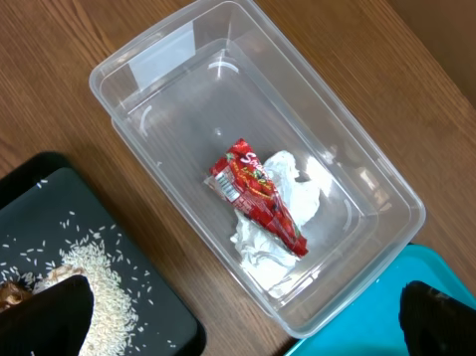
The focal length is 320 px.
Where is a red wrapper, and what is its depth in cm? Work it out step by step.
Pixel: (241, 182)
Endpoints: (222, 158), (306, 241)
Apparent size = sqrt((306 - 222)^2 + (241 - 158)^2) = 118 px
Physical size: about 12.4 cm
Distance = focal length * physical size / apparent size = 320 * 12.4 / 118 = 33.6 cm
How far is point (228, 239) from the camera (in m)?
0.390
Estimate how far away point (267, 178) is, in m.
0.329
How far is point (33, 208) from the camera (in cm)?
36.2
